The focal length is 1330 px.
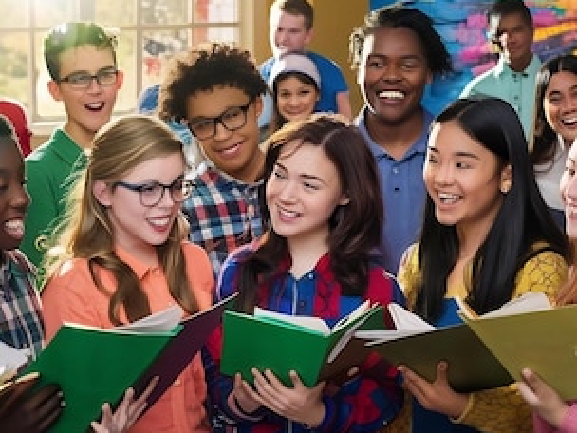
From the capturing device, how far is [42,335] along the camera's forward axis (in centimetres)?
250

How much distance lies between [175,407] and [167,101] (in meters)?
1.08

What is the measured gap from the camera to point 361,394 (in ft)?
8.17

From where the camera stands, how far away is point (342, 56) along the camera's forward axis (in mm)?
7829

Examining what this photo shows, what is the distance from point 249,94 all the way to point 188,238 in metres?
0.43

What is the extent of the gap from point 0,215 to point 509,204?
95 centimetres

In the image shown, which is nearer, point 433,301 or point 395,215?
point 433,301

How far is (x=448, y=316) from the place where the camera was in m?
2.52

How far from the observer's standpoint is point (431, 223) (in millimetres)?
2654

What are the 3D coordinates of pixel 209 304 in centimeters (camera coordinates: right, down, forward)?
(-16, 17, 264)

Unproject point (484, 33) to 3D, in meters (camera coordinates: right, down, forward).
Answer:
(1.09, -1.02, 7.39)

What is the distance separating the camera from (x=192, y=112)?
10.9ft

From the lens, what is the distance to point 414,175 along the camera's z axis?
364cm

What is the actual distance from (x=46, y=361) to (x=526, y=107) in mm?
4399

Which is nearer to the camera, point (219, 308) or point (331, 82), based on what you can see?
point (219, 308)

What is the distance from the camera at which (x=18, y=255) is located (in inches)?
99.8

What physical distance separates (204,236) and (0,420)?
3.85 ft

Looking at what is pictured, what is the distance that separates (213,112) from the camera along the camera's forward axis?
329 cm

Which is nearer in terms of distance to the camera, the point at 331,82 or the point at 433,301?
the point at 433,301

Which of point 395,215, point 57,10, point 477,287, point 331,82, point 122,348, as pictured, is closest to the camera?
point 122,348

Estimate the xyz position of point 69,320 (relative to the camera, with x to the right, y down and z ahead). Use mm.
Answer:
(-409, 193, 2500)

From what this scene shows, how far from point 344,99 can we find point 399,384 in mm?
3753

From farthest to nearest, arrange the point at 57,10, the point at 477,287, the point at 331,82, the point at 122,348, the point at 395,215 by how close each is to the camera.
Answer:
the point at 57,10
the point at 331,82
the point at 395,215
the point at 477,287
the point at 122,348
